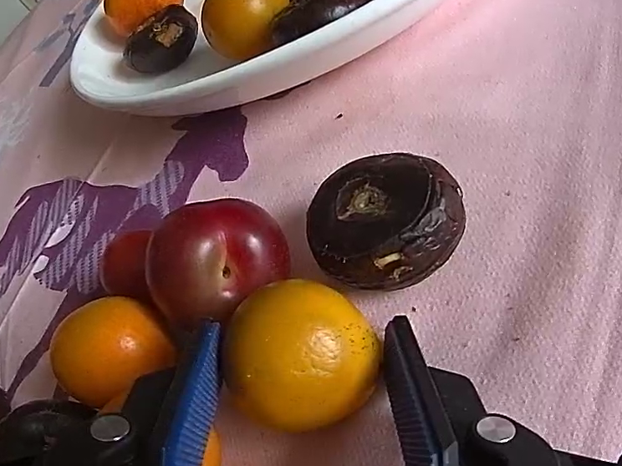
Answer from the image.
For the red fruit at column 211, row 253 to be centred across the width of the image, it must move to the right.
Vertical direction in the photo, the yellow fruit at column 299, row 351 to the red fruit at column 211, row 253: up.
